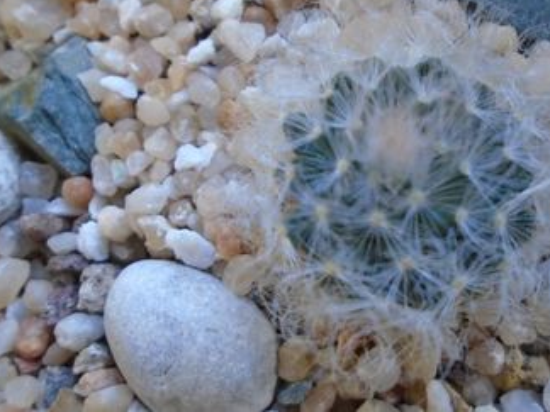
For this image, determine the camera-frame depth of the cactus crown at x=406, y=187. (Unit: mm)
151 millimeters

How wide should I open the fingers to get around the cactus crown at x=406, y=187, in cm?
2.7 centimeters

